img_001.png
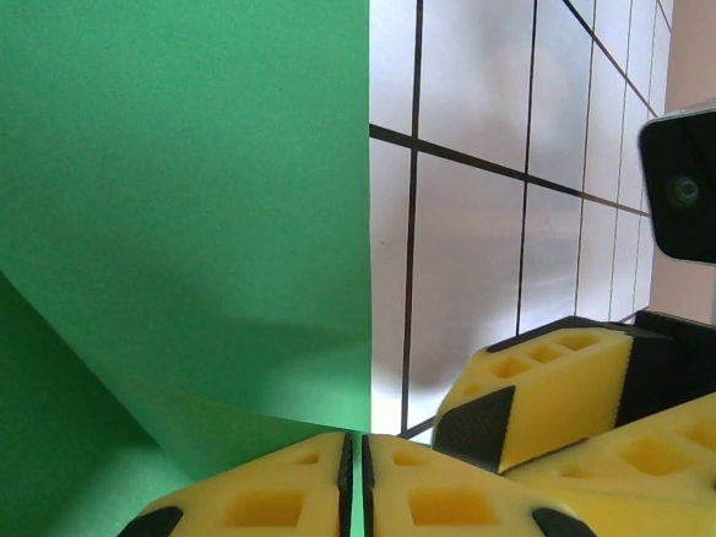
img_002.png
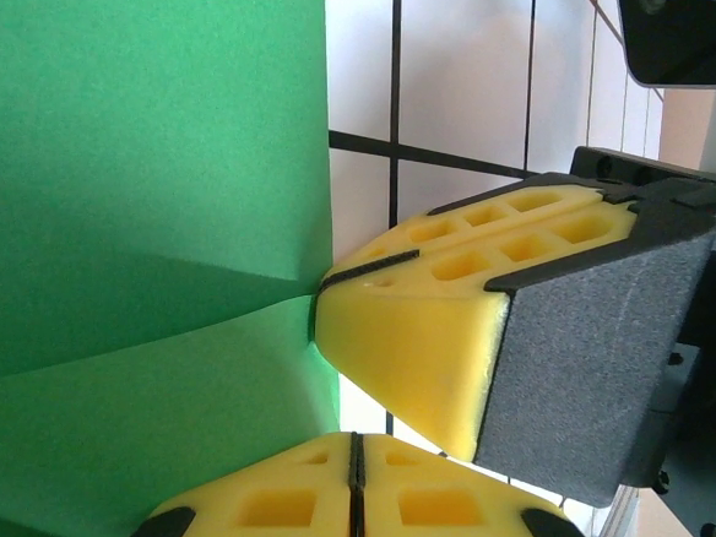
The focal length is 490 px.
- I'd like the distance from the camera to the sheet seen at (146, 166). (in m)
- 0.077 meters
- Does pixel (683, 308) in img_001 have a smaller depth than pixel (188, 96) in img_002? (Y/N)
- N
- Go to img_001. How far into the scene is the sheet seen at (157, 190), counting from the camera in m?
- 0.092 meters
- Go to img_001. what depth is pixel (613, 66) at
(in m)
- 0.355 meters
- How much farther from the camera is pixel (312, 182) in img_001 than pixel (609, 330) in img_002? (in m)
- 0.043 meters
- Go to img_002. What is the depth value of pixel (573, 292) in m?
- 0.078 meters
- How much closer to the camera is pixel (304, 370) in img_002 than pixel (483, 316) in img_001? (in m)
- 0.109 meters
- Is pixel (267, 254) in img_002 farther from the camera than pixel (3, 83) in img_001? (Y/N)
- Y
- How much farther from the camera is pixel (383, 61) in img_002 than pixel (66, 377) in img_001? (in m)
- 0.041 meters
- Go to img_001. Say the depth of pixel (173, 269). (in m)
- 0.096 meters
